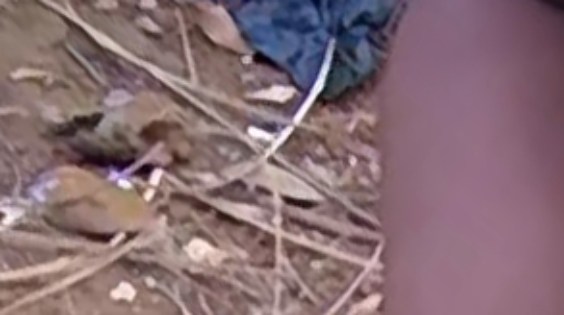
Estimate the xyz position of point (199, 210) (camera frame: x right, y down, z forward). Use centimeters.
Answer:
(-5.3, 3.4, 85.9)

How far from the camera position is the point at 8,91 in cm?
100.8

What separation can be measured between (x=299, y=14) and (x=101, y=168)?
0.312 meters

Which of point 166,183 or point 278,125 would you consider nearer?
point 166,183

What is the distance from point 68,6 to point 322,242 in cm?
36.7

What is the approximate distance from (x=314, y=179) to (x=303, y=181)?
0.015 metres

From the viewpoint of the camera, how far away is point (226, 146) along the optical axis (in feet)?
3.194

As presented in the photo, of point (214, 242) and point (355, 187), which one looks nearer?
point (214, 242)

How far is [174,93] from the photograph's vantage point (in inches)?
40.60

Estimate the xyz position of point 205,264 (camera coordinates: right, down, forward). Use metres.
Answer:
(-0.047, 0.066, 0.824)

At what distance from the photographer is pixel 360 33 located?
1.112 m

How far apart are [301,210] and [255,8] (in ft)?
1.090

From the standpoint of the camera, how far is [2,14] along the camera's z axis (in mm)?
1117

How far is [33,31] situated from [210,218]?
12.58 inches

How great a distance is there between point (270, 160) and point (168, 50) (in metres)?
0.228

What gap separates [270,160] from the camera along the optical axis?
93.5 cm

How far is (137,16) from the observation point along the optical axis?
1166 mm

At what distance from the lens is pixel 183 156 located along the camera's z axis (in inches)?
36.27

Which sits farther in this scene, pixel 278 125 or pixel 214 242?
pixel 278 125

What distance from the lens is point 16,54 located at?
3.458ft

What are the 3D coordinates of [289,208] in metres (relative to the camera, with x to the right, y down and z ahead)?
(0.005, 0.034, 0.887)
